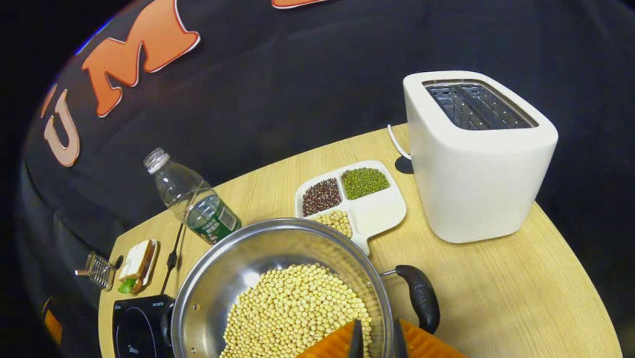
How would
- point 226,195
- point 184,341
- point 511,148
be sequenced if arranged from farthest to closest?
1. point 226,195
2. point 184,341
3. point 511,148

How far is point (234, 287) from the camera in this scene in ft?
0.881

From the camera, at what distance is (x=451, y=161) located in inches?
6.57

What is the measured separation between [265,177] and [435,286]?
383 millimetres

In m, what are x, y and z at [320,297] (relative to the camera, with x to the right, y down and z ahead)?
(0.000, 0.133, 0.229)

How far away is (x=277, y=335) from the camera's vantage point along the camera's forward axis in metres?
0.211

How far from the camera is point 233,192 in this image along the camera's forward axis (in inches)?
19.88

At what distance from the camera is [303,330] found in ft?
0.679

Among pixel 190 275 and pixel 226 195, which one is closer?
pixel 190 275

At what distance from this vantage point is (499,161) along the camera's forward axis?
0.152m

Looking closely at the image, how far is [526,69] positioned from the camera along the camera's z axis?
16.45 inches

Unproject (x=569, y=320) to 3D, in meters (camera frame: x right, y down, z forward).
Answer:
(0.247, 0.142, 0.111)

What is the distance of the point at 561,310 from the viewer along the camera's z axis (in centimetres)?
12.6

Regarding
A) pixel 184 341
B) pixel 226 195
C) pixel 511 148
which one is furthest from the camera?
pixel 226 195

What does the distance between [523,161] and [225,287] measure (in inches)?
13.31

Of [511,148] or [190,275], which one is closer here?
[511,148]

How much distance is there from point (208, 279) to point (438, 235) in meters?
0.270

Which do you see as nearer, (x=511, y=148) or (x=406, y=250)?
(x=511, y=148)

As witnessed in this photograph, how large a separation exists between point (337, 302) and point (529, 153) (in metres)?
0.231

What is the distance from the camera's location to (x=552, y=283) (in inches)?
6.02

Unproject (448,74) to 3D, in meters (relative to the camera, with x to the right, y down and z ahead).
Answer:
(0.159, -0.169, 0.278)

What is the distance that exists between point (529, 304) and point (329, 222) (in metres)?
0.254

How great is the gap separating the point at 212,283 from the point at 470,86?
1.362ft
